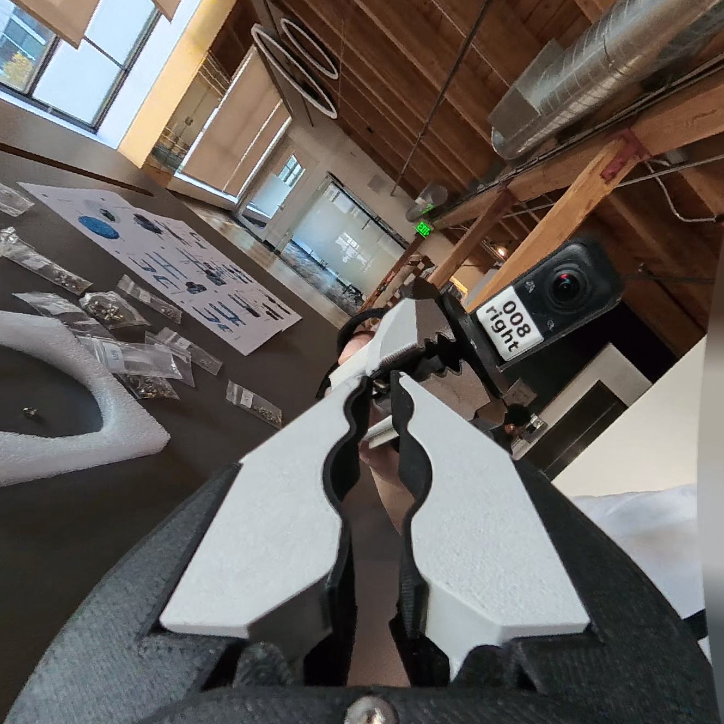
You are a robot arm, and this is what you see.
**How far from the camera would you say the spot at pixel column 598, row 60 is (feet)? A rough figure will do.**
7 feet or so.

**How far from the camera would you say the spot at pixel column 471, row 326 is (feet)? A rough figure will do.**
1 foot or so.

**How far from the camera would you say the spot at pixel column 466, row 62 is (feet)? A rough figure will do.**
15 feet or so.

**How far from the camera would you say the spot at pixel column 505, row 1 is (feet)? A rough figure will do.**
12 feet or so.

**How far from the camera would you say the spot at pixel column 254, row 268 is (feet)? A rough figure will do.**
3 feet or so.

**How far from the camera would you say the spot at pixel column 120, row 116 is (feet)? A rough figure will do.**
18 feet or so.

